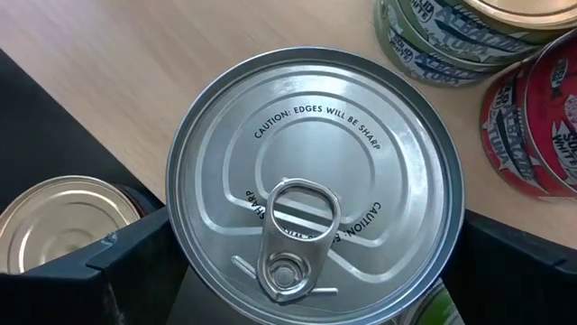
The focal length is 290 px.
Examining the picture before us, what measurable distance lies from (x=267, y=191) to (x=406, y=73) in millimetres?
122

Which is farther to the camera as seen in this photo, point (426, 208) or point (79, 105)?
point (79, 105)

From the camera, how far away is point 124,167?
169mm

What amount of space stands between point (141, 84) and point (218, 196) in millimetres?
119

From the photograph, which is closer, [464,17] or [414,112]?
[414,112]

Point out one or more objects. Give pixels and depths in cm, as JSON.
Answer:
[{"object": "silver-lidded tin", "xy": [315, 176], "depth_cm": 8.5}, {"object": "light-wood shelf", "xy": [136, 82], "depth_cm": 16.8}]

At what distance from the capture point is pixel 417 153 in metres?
0.085

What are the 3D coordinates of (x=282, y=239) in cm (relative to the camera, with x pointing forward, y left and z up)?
(7.7, 0.1, -2.0)

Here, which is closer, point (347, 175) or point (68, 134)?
point (347, 175)

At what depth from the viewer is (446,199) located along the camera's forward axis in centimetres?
8.2

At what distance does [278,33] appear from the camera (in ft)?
0.564

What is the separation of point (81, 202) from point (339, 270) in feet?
0.473

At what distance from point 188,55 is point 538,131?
180 millimetres

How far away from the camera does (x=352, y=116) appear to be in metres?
0.088

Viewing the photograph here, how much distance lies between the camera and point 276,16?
174mm

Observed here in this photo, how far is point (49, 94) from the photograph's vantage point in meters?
0.175

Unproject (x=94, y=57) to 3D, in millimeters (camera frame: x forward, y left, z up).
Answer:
(171, 114, 62)

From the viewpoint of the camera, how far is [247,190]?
0.280 ft
